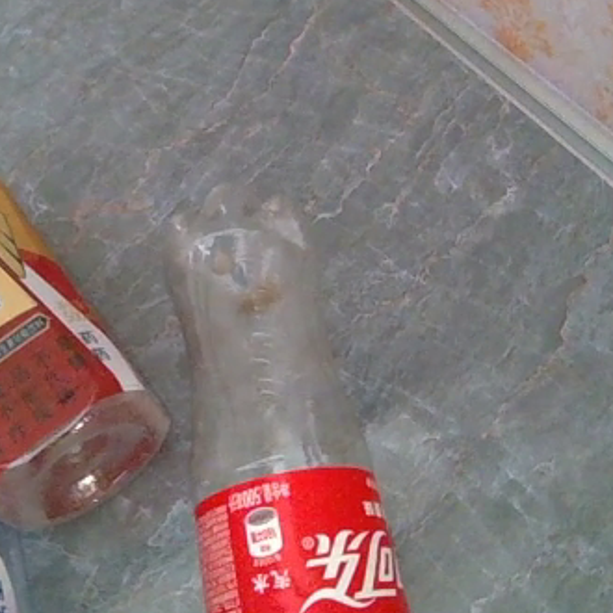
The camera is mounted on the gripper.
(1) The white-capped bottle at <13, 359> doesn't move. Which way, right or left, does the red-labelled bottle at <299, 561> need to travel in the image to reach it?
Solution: left
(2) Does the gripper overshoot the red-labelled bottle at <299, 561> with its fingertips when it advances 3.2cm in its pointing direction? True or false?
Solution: false
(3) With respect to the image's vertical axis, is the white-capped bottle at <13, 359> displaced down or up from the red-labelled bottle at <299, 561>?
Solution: up
